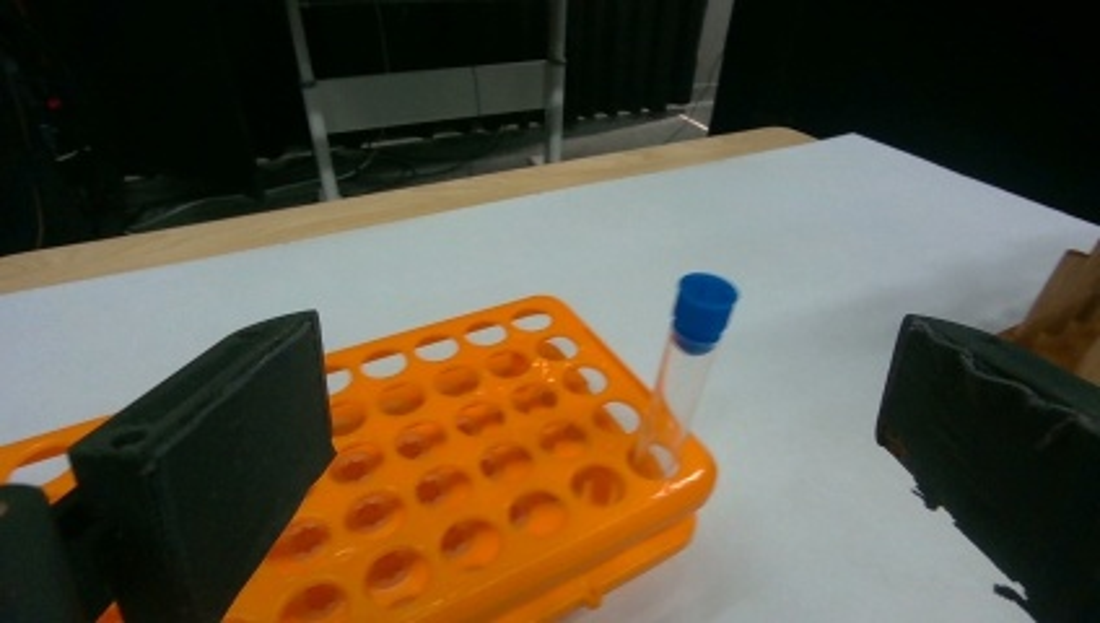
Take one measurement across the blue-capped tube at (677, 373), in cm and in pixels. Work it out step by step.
Physical span ≈ 1.4 cm
Edges: (659, 367), (703, 383)
Span in the image = √((703 − 659)² + (383 − 367)²) = 47 px
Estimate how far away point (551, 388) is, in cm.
22.1
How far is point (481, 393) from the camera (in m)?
0.217
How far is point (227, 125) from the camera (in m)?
1.462
